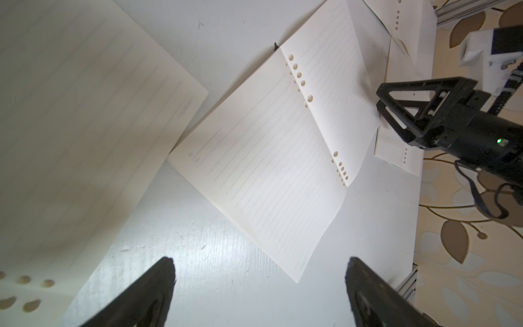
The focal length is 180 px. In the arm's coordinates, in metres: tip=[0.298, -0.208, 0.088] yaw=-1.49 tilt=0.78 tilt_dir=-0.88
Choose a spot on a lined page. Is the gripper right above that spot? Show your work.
Lined page: pixel (253, 157)
Spot straight below the gripper: (205, 223)
Error right in the picture ≈ 0.047 m
Error up in the picture ≈ 0.051 m
Picture right, in the arm's axes = (cos(yaw), sin(yaw)) = (cos(-1.49), sin(-1.49)) = (0.081, -0.997)
Picture up, in the arm's axes = (-sin(yaw), cos(yaw)) = (0.997, 0.081)
Move = error right × picture right + error up × picture up = 0.047 × (0.081, -0.997) + 0.051 × (0.997, 0.081) = (0.055, -0.043) m
New position = tip + move = (0.298, -0.208) + (0.055, -0.043) = (0.353, -0.251) m
Length of the move = √(0.055² + (-0.043)²) = 0.070 m
Lined up (within 0.02 m)? 0.070 ≥ 0.02, so no
